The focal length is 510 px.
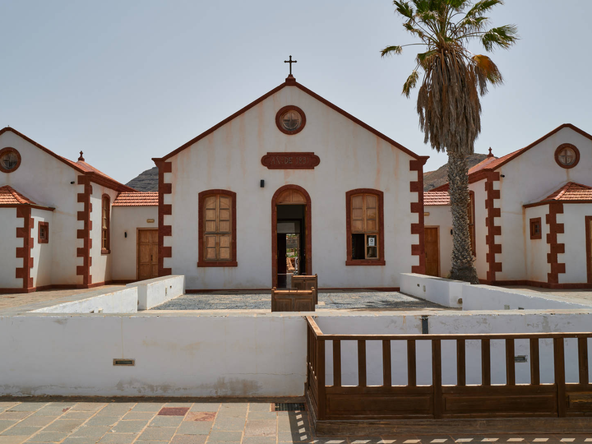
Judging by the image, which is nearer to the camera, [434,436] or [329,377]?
[434,436]

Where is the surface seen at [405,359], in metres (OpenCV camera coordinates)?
(1.17, 1.47, 5.50)

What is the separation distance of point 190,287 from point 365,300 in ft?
17.4

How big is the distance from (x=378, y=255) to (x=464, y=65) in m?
5.57

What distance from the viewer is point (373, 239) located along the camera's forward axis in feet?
47.8

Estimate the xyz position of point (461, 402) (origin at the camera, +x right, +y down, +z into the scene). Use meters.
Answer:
(1.34, 1.47, 4.19)

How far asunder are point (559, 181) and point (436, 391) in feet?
55.1

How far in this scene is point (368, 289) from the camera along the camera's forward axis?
14.3 m

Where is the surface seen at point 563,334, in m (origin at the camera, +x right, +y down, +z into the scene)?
(2.16, 0.91, 4.19)

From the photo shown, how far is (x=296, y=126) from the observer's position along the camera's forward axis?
14693mm

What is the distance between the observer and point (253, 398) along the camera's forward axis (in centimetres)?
522

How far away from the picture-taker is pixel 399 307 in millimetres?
10146

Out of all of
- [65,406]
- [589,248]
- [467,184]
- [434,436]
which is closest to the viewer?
[434,436]

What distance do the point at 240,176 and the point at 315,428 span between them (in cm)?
1084

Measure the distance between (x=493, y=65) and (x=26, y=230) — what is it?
1473 cm

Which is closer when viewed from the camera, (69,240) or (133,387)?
(133,387)

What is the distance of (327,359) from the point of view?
5.50m

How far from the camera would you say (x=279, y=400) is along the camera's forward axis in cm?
516

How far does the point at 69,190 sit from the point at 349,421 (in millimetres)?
16288

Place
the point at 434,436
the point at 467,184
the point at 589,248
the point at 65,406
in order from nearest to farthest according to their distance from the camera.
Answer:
the point at 434,436 < the point at 65,406 < the point at 467,184 < the point at 589,248

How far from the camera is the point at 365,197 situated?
47.9 feet

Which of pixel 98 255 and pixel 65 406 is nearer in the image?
pixel 65 406

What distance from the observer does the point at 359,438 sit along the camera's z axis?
13.5 feet
